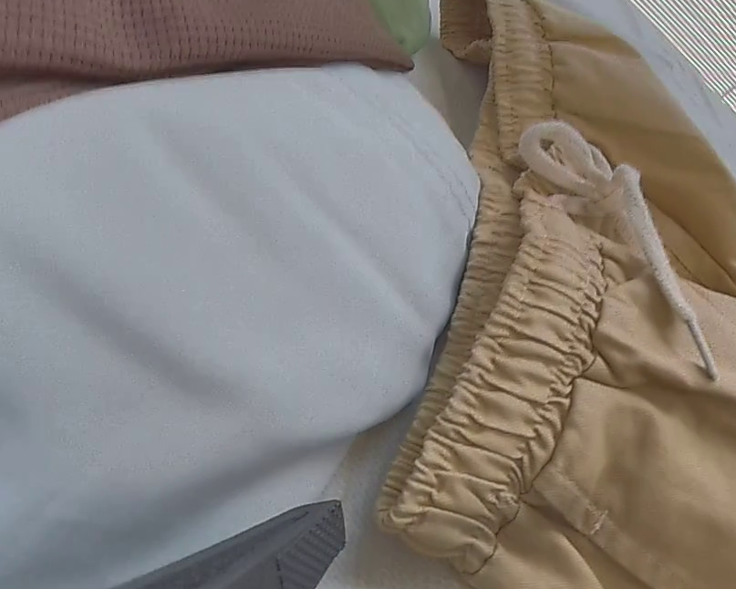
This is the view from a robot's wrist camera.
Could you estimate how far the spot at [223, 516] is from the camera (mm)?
97
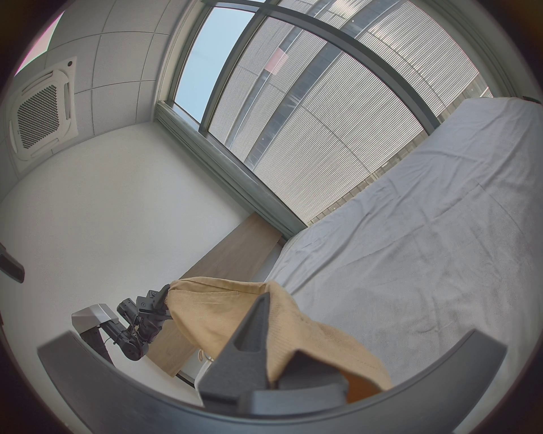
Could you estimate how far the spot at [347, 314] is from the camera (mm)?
348
